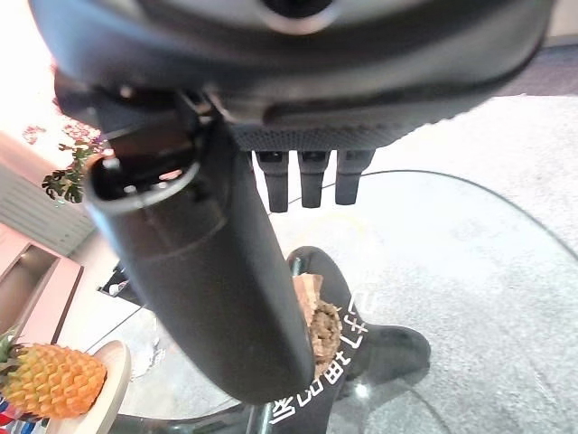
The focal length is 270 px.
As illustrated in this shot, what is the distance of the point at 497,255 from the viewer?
53.1 cm

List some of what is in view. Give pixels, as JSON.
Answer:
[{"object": "pineapple", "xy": [49, 380]}, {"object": "cloth", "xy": [317, 326]}]

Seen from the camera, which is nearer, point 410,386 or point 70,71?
point 70,71

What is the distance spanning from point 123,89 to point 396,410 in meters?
0.581

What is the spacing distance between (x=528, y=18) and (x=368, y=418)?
588 millimetres

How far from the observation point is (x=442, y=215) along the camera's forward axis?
0.670m

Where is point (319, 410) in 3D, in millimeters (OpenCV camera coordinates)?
(27, 156, 226)

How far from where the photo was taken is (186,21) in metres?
0.041

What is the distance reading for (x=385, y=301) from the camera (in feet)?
2.014

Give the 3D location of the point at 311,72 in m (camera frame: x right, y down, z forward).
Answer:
(0.004, -0.027, 0.049)

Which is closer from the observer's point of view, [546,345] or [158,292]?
[158,292]

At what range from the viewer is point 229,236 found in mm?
64

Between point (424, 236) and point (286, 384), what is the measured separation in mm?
665

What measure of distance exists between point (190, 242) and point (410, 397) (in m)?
0.552

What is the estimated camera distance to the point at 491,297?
0.489 m

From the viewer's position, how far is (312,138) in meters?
0.074

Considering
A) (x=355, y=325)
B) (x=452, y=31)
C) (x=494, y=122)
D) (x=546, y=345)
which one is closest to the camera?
(x=452, y=31)

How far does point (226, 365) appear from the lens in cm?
7.9
